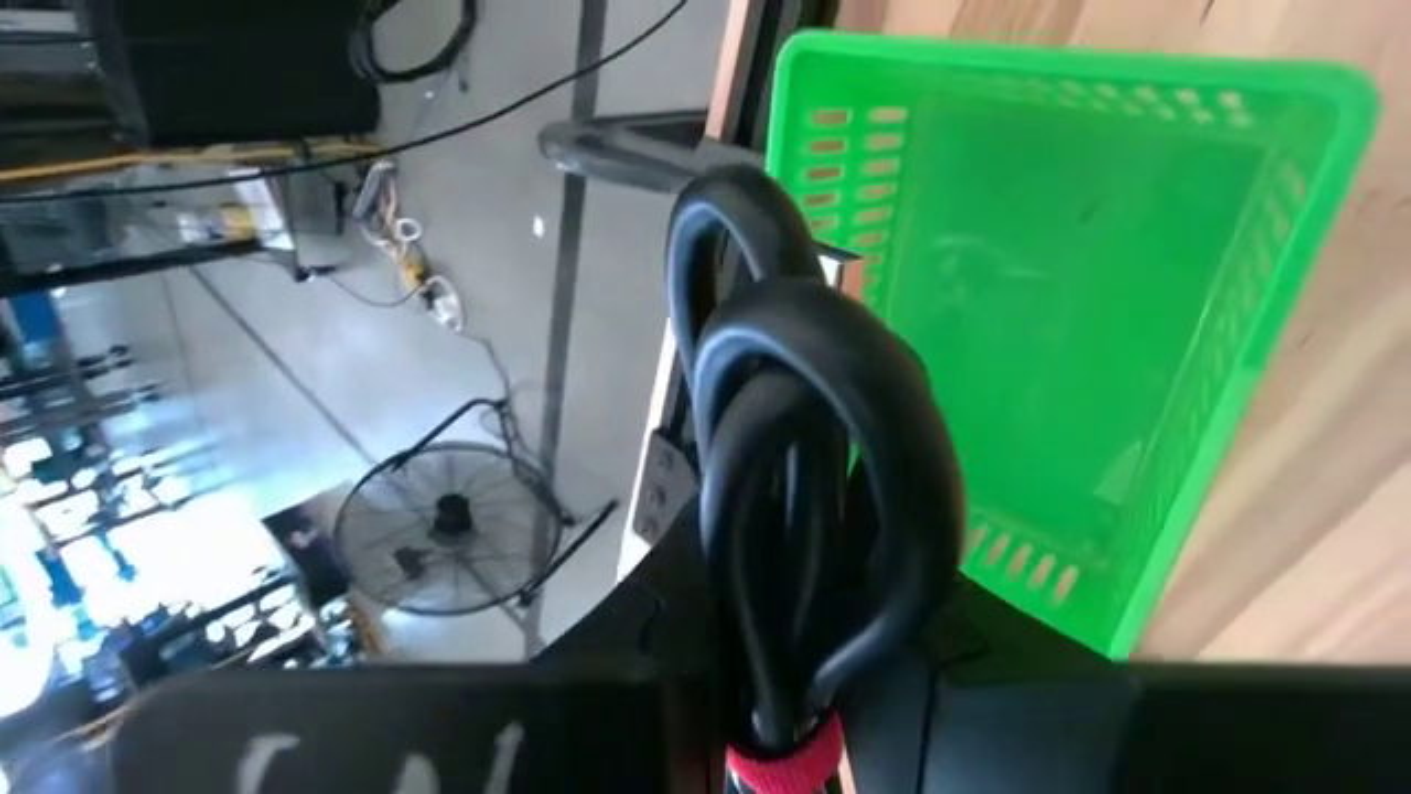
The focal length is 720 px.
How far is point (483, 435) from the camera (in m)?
2.210
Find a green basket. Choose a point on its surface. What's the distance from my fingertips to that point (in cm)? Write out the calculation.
Where the fingertips would meet: at (777, 528), depth ~ 11.0 cm
Green basket: at (1081, 197), depth ~ 18.9 cm
Ahead = object depth - fingertip depth = 18.9 - 11.0 = 7.9 cm
Right of the fingertips ~ 8.8 cm
Down from the fingertips ~ -7.4 cm
Straight-line distance = sqrt(ahead**2 + right**2 + down**2) = sqrt(7.9**2 + 8.8**2 + (-7.4)**2) = 14.0 cm
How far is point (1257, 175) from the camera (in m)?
0.162
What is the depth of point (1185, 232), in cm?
17.6
